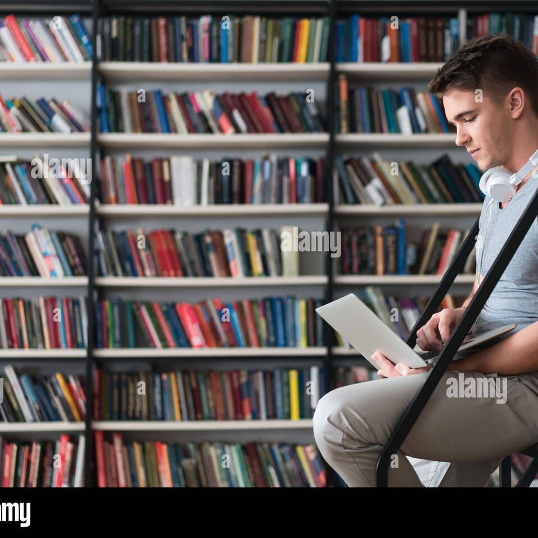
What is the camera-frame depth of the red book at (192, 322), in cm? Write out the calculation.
Edges: (182, 302), (199, 347)
True size across the view ≈ 23.4 cm
Apparent size = √((199 - 182)² + (347 - 302)²) = 48 px
Focal length ≈ 640 px
Distance from the camera = focal length · true size / apparent size = 640 · 23.4 / 48 = 312.0 cm
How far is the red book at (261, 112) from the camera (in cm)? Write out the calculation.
Edges: (252, 92), (274, 132)
True size across the view ≈ 22.5 cm
Apparent size = √((274 - 252)² + (132 - 92)²) = 46 px
Distance from the camera = focal length · true size / apparent size = 640 · 22.5 / 46 = 313.0 cm
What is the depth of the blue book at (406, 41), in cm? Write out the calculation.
Edges: (404, 20), (405, 62)
True size across the view ≈ 20.8 cm
Apparent size = √((405 - 404)² + (62 - 20)²) = 42 px
Distance from the camera = focal length · true size / apparent size = 640 · 20.8 / 42 = 317.0 cm
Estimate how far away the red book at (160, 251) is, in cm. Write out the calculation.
Edges: (153, 230), (167, 276)
True size across the view ≈ 23.3 cm
Apparent size = √((167 - 153)² + (276 - 230)²) = 48 px
Distance from the camera = focal length · true size / apparent size = 640 · 23.3 / 48 = 310.7 cm
